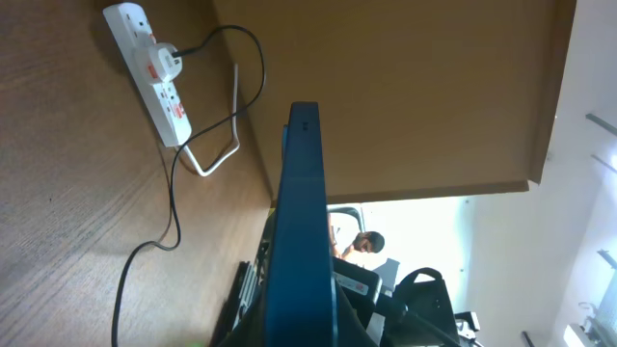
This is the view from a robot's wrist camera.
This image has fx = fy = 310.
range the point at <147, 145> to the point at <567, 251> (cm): 396
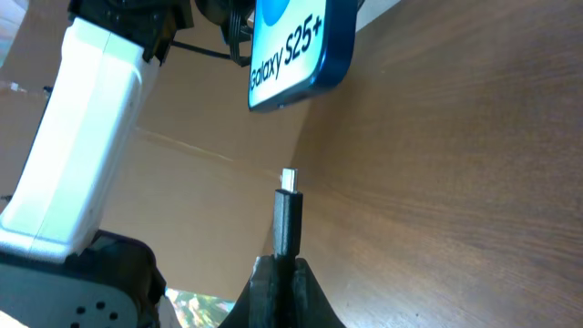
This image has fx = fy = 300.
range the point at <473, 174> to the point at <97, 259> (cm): 38
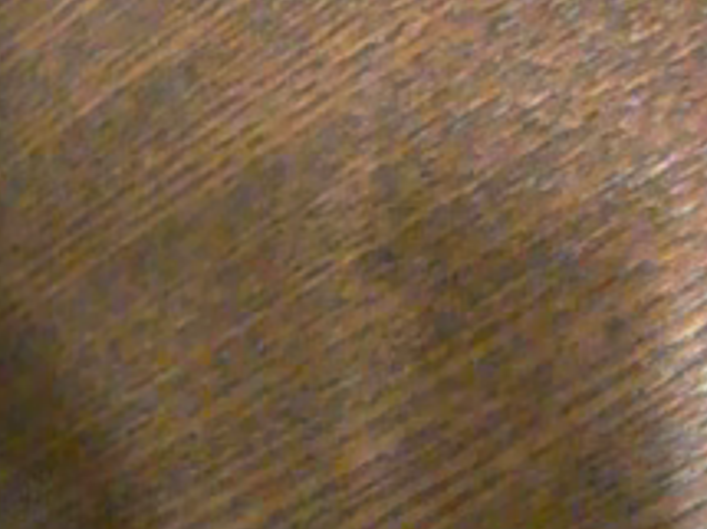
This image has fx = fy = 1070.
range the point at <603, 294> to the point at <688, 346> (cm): 1
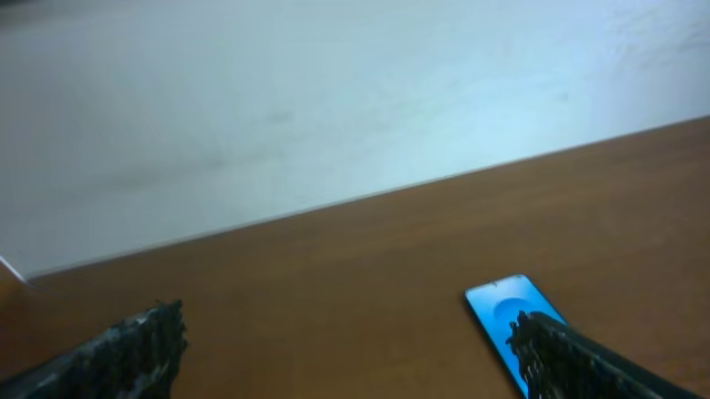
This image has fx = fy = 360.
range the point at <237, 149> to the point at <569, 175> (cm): 52
